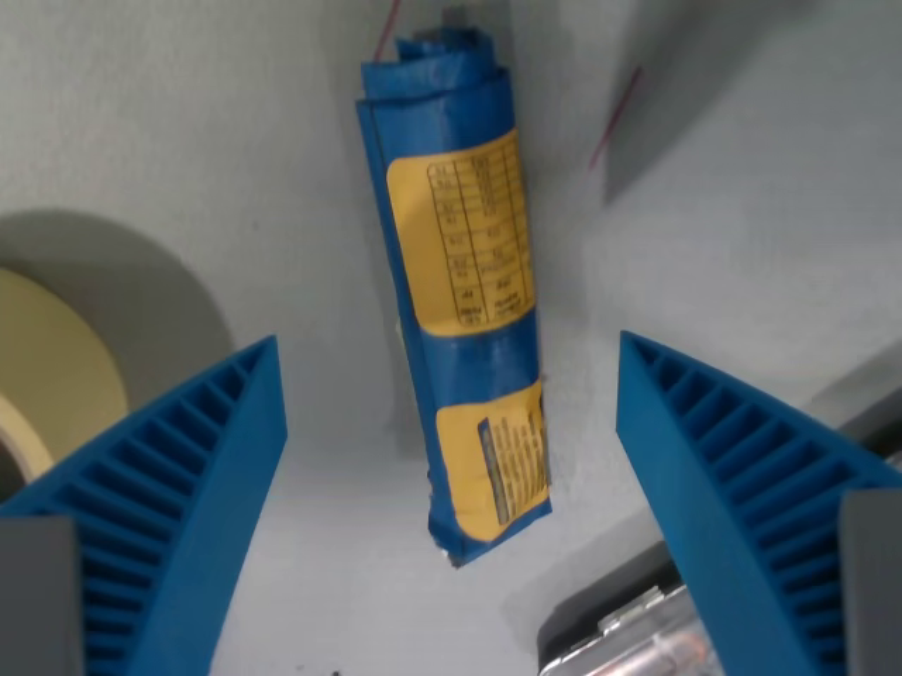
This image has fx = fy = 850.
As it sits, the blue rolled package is 3.0 centimeters tall.
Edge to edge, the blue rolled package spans 3.7 centimeters.
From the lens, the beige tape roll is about 23.4 centimeters away.
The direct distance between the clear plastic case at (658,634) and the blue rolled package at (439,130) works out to 18.8 centimeters.
